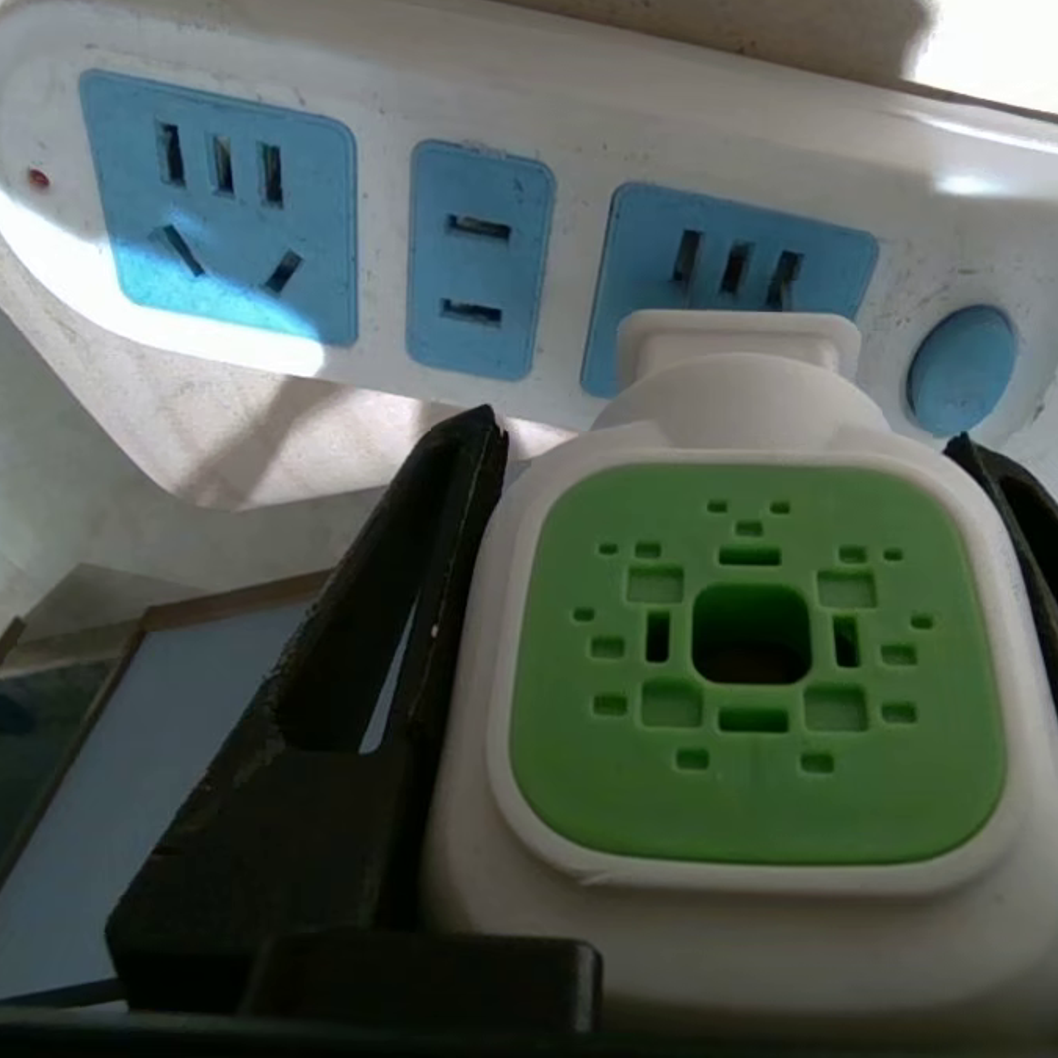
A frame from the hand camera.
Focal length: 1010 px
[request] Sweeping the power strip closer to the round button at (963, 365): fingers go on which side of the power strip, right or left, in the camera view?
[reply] Left.
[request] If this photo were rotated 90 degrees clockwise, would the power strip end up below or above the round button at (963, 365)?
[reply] Above.
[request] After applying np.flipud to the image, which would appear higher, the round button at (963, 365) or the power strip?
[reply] The round button.
